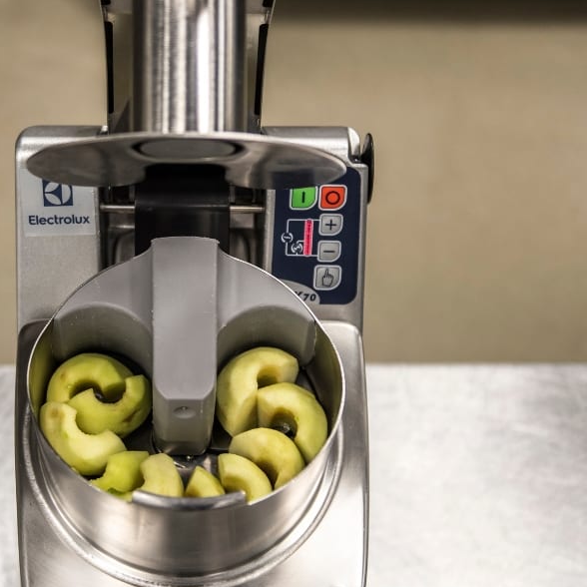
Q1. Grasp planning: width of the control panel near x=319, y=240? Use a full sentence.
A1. Measured across, the control panel near x=319, y=240 comes to 59 mm.

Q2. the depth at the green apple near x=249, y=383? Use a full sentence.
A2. From where the picture was taken, the green apple near x=249, y=383 is about 978 mm away.

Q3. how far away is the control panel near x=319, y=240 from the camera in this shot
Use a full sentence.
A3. In this image, the depth of the control panel near x=319, y=240 is roughly 1076 mm.

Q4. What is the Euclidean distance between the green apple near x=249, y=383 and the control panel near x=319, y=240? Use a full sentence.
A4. The vector from the green apple near x=249, y=383 to the control panel near x=319, y=240 has a length of 145 mm.

